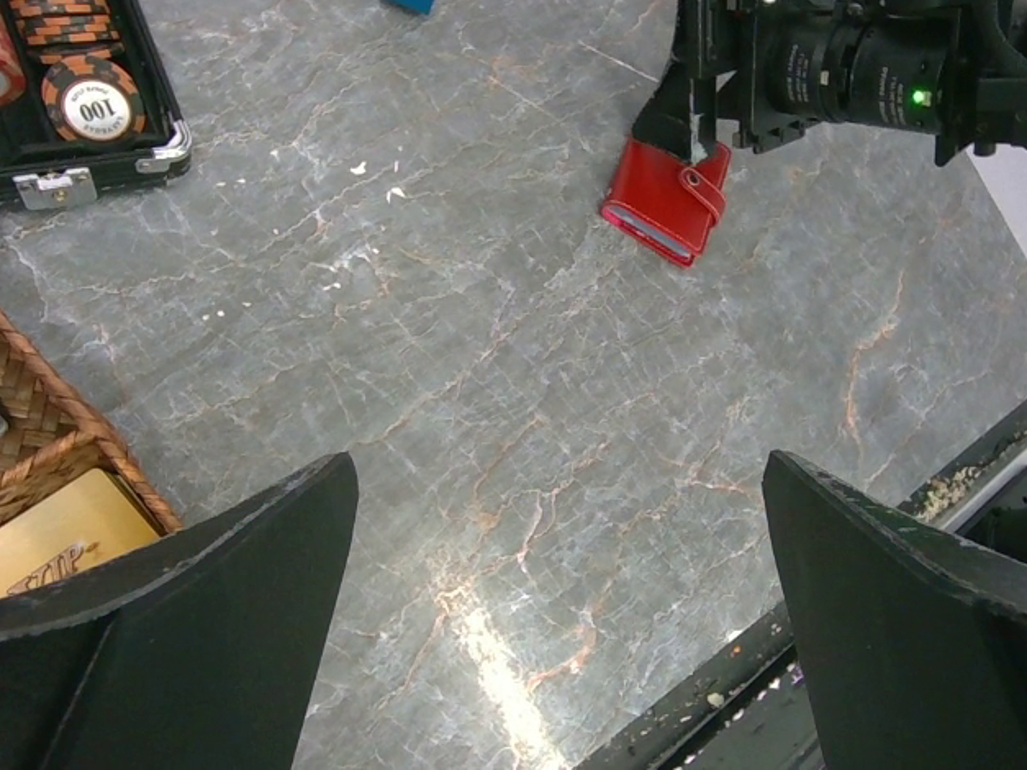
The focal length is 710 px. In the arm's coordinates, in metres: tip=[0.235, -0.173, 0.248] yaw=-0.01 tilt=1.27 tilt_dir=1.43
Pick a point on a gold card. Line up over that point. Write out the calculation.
Gold card: pixel (81, 528)
Where the gripper would land: (369, 571)
Error right in the image: about -0.120 m
Error up in the image: about 0.010 m
Image right, in the arm's axes = (cos(yaw), sin(yaw)) = (cos(-0.01), sin(-0.01)) = (1.000, -0.010)
Image up, in the arm's axes = (-sin(yaw), cos(yaw)) = (0.010, 1.000)
Move = error right * image right + error up * image up = -0.120 * (1.000, -0.010) + 0.010 * (0.010, 1.000) = (-0.120, 0.011) m
Target = tip + move = (0.235, -0.173) + (-0.120, 0.011) = (0.115, -0.162) m
Length of the move = sqrt((-0.120)^2 + 0.011^2) = 0.121 m
Lined up already (within 0.02 m)? 0.121 >= 0.02, so no
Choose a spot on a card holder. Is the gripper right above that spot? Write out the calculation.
Card holder: pixel (665, 203)
Where the gripper would land: (369, 571)
Error right in the image: about 0.172 m
Error up in the image: about 0.250 m
Image right, in the arm's axes = (cos(yaw), sin(yaw)) = (cos(-0.01), sin(-0.01)) = (1.000, -0.010)
Image up, in the arm's axes = (-sin(yaw), cos(yaw)) = (0.010, 1.000)
Move = error right * image right + error up * image up = 0.172 * (1.000, -0.010) + 0.250 * (0.010, 1.000) = (0.174, 0.248) m
Target = tip + move = (0.235, -0.173) + (0.174, 0.248) = (0.409, 0.075) m
Length of the move = sqrt(0.174^2 + 0.248^2) = 0.303 m
Lined up (within 0.02 m)? 0.303 >= 0.02, so no
